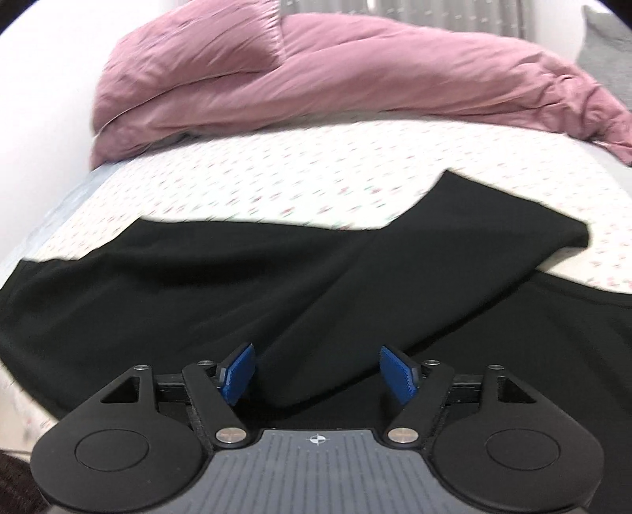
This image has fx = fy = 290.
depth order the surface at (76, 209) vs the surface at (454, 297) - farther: the surface at (76, 209)
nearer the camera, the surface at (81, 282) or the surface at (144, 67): the surface at (81, 282)
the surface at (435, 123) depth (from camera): 20.0 in
